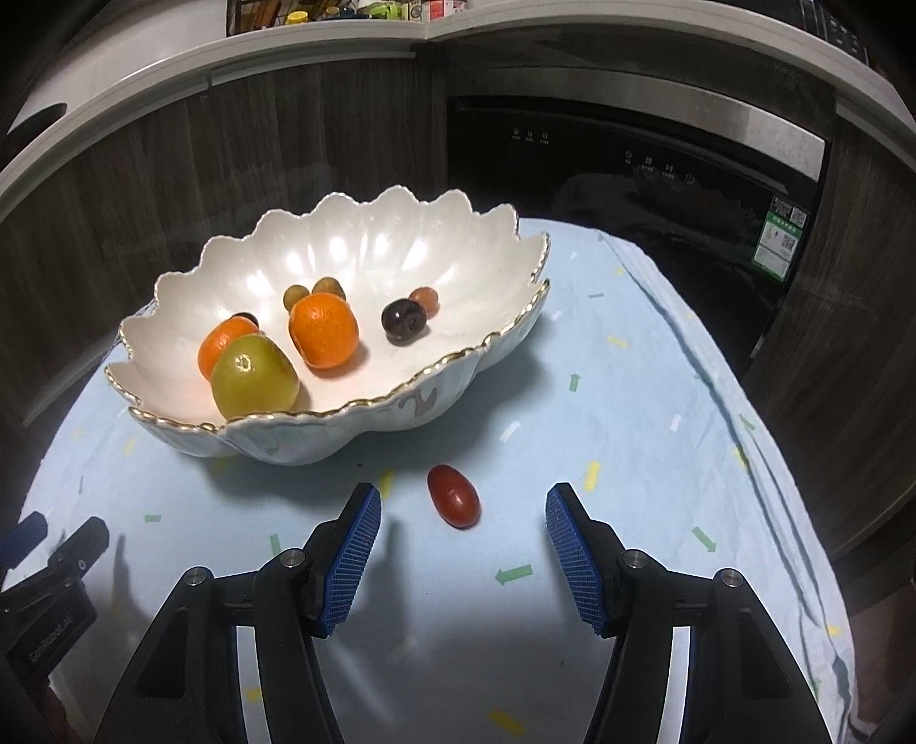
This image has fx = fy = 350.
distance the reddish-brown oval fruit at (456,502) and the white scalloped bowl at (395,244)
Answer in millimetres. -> I'd say 233 millimetres.
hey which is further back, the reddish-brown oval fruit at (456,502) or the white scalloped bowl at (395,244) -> It would be the white scalloped bowl.
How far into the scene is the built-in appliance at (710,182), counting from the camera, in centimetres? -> It's 25.7 centimetres away.
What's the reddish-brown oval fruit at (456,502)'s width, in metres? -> Approximately 0.018 metres.
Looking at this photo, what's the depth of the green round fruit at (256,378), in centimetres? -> Roughly 14.5 centimetres from the viewpoint.
